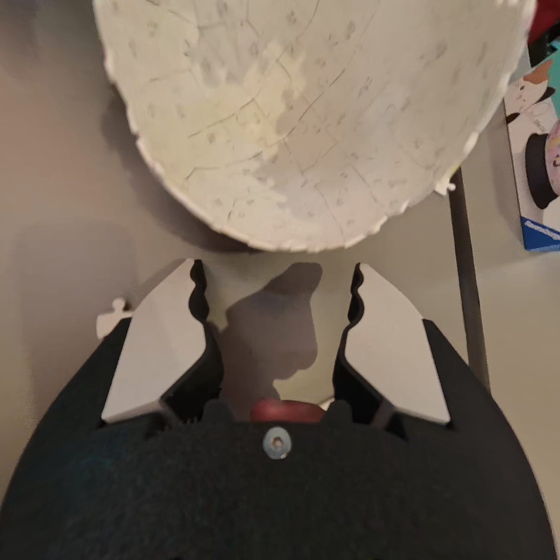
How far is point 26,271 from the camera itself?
0.114m

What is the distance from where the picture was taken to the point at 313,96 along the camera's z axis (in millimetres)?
130

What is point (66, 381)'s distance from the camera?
0.375ft

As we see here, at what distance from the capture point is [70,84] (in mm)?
129

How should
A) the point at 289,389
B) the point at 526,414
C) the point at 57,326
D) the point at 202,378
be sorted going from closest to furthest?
the point at 202,378 < the point at 57,326 < the point at 289,389 < the point at 526,414

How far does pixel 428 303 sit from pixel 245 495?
0.207 meters

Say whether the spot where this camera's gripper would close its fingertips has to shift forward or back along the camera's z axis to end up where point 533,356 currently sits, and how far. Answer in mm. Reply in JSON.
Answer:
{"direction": "forward", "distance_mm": 95}

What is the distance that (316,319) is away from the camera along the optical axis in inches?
6.43

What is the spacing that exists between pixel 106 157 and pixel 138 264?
0.062 metres

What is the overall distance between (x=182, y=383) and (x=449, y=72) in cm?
12.9

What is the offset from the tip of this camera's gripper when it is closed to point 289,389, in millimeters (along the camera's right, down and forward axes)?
(6, 81, 8)

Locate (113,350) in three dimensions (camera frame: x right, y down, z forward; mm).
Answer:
(-51, 22, 73)

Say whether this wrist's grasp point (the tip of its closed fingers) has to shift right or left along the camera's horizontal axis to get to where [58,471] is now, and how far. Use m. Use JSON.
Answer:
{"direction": "left", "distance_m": 0.044}

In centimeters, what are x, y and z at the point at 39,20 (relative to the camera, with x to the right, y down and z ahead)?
(-13.0, -14.1, 12.7)

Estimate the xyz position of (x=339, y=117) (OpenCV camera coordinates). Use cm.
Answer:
(3.2, -8.7, 12.6)

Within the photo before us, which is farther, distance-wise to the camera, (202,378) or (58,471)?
(202,378)

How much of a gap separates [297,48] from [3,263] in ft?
0.584

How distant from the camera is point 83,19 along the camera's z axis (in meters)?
0.135

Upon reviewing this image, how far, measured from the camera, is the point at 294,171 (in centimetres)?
14.1

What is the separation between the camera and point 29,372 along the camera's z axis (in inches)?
4.33

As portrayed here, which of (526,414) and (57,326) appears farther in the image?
(526,414)

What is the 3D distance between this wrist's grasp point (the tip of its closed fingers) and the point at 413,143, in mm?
85

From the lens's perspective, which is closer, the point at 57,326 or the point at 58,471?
the point at 58,471

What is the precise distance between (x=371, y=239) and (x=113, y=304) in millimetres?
178

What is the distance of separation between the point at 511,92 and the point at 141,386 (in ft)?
1.426

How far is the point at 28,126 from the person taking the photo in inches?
4.75

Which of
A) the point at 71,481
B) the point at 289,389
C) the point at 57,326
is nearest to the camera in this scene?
the point at 71,481
